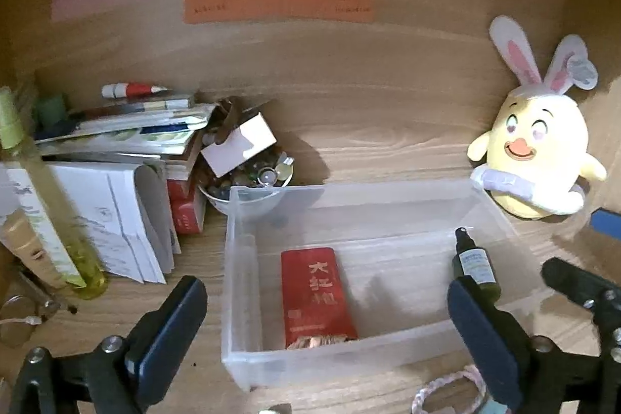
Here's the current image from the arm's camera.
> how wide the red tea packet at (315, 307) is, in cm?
5.5
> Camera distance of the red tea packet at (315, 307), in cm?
24.6
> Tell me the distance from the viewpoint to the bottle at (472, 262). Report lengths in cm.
26.9
